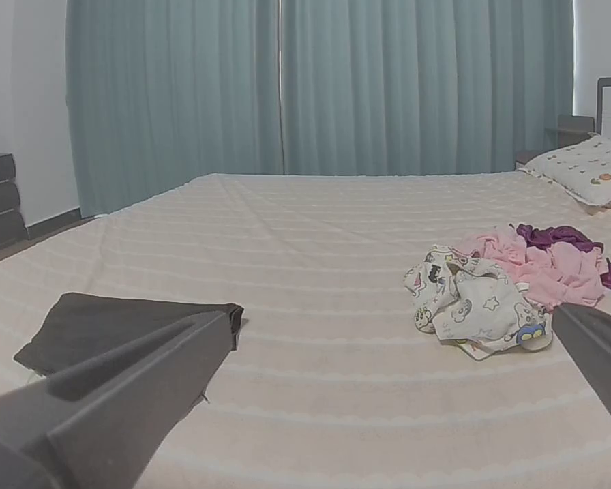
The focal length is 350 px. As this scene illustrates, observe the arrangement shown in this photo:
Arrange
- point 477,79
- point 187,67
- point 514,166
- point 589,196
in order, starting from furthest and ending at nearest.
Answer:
point 187,67, point 514,166, point 477,79, point 589,196

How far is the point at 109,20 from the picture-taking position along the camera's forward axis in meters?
1.944

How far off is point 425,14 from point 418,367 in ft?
5.844

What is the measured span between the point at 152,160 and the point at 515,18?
2.393 m

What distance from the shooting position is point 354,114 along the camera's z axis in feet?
6.004

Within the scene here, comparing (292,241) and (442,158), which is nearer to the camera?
(292,241)

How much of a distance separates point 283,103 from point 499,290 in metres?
1.705

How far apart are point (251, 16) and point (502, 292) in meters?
1.940

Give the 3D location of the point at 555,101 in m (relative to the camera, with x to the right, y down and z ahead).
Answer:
(1.394, -0.735, 1.543)

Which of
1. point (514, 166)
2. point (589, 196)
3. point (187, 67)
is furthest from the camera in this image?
point (187, 67)

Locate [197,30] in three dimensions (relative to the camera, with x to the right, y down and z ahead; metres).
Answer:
(-0.699, -1.210, 1.843)

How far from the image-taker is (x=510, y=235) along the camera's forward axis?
0.665 m

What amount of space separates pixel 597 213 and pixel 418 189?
67.3cm

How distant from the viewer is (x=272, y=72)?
1843mm

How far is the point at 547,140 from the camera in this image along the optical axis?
5.402 feet

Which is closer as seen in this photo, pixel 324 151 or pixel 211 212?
pixel 211 212

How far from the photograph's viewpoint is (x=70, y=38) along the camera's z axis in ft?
6.725

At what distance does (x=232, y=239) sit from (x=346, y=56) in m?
1.303

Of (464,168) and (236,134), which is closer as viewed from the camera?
(464,168)

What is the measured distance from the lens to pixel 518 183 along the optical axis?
1.239 meters

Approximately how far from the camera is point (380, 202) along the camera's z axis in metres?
1.207

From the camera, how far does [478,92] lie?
63.93 inches

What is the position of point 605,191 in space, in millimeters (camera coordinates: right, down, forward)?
(906, -107, 834)
